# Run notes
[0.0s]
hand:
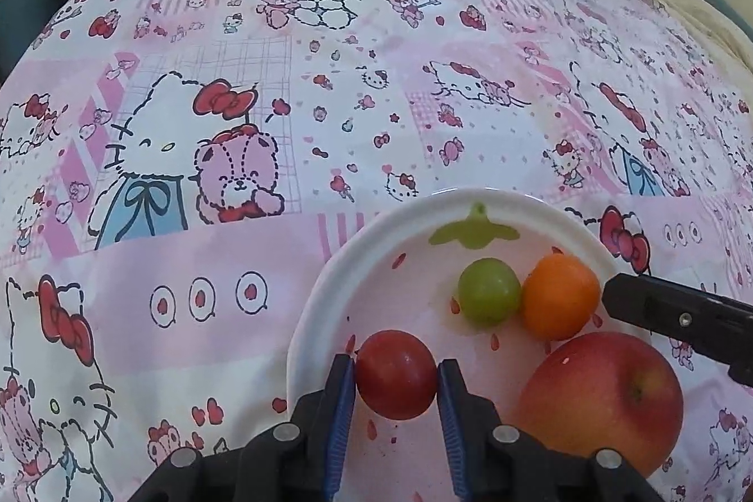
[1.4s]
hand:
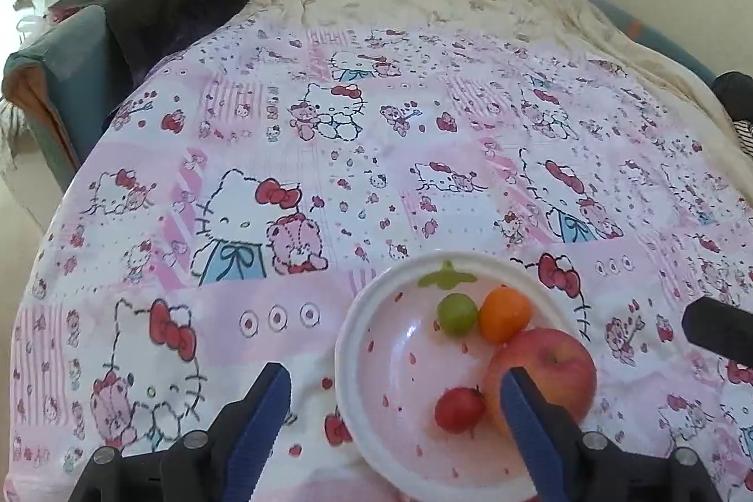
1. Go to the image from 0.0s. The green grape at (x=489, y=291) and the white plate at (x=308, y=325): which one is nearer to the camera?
the white plate
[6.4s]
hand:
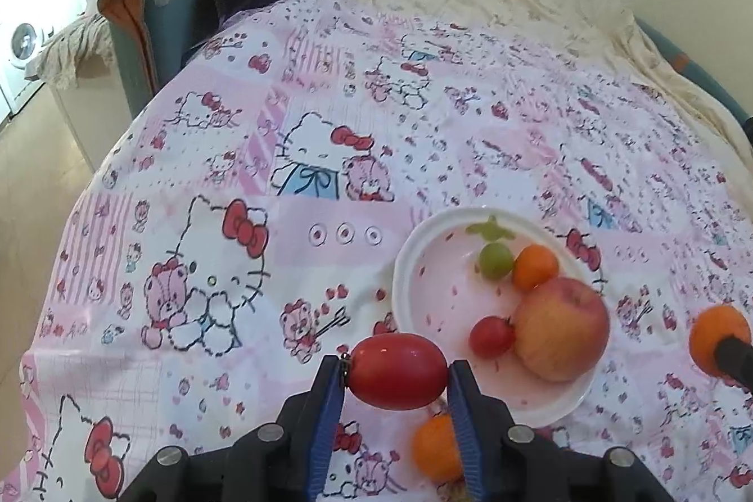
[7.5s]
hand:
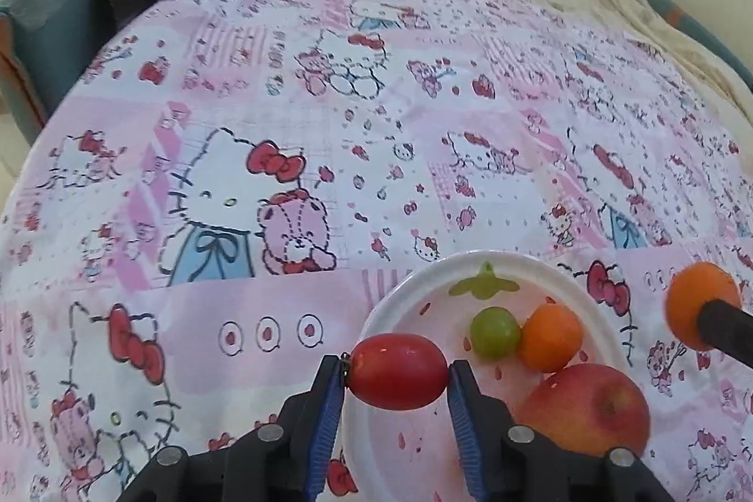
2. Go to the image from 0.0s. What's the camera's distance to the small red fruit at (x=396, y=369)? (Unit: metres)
~0.111 m
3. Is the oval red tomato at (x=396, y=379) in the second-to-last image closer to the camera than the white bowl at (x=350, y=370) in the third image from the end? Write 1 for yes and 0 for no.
1
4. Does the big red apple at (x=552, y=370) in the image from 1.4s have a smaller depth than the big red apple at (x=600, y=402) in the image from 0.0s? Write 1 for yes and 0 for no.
0
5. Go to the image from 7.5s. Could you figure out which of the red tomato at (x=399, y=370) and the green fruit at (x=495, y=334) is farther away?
the green fruit
